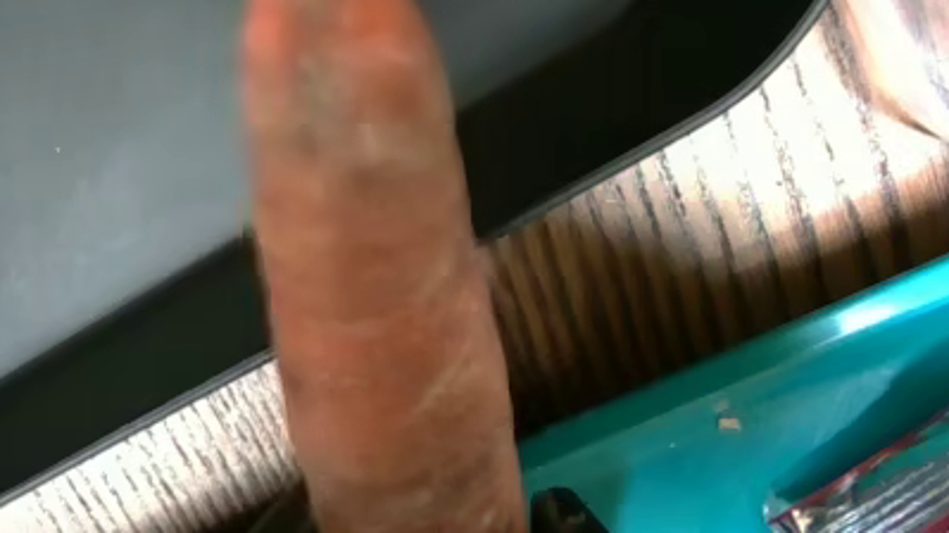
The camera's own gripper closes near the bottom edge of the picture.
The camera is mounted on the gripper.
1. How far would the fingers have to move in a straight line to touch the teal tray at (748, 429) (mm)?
54 millimetres.
